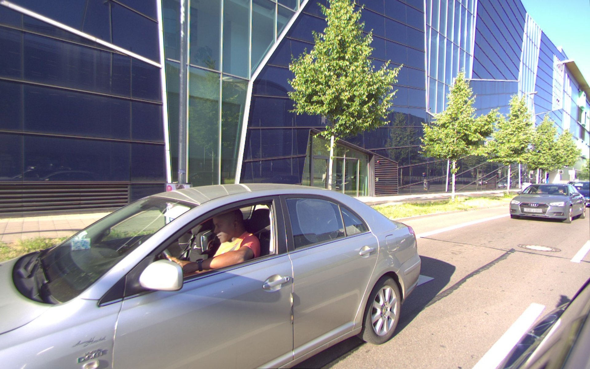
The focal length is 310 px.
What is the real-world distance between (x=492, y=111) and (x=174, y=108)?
14837 millimetres

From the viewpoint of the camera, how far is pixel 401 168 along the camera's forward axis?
2109 centimetres

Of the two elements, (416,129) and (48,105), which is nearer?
(48,105)

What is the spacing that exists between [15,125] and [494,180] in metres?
39.7

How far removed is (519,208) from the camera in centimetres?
1154

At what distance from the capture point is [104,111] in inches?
381

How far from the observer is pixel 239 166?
42.2 ft

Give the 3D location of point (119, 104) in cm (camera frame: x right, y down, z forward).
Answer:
(-559, -241, 994)

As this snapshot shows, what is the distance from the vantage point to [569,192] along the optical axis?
36.9ft

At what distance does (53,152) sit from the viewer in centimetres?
891

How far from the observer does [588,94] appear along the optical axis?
73.2 metres

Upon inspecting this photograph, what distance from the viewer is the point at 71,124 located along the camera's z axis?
915cm

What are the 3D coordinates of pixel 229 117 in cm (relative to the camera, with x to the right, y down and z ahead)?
(-345, -339, 1699)

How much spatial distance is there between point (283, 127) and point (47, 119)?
875 cm

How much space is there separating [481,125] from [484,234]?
962 centimetres

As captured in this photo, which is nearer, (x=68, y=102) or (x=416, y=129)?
(x=68, y=102)

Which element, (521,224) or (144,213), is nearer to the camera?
(144,213)

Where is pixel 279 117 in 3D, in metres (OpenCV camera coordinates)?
(-0.56, -2.84, 14.12)

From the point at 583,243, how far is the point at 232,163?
10955mm

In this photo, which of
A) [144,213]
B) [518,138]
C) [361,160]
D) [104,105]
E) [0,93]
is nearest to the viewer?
[144,213]

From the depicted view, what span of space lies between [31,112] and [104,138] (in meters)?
1.83

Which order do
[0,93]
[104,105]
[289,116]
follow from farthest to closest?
[289,116], [104,105], [0,93]

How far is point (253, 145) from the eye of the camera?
43.7ft
